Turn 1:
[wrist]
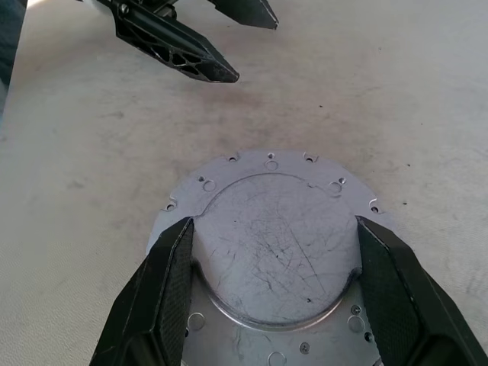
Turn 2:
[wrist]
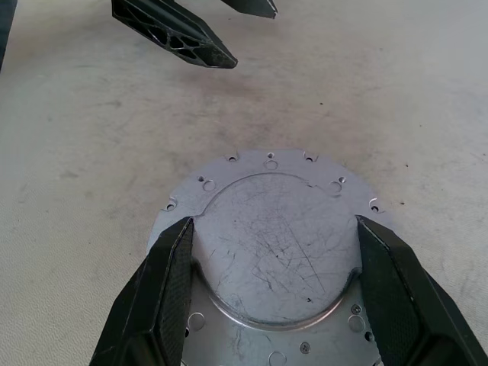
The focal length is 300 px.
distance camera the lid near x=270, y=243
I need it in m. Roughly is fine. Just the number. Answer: 0.10
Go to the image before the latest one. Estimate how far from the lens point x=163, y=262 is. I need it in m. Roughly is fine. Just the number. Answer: 0.08
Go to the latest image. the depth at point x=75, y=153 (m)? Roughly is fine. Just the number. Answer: 0.15
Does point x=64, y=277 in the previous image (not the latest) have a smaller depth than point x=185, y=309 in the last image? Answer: No
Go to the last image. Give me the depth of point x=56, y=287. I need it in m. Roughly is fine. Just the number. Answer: 0.11
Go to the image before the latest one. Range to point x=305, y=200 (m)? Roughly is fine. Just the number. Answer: 0.11
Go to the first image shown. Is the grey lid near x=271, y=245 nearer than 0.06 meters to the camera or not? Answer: No
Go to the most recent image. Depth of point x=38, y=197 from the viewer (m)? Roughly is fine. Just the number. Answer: 0.14
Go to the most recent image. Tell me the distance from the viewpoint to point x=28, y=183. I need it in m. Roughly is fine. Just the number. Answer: 0.14
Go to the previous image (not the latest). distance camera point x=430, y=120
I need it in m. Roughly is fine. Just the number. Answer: 0.17
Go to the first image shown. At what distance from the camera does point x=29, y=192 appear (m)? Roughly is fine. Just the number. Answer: 0.16
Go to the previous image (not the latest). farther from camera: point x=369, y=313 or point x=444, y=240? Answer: point x=444, y=240
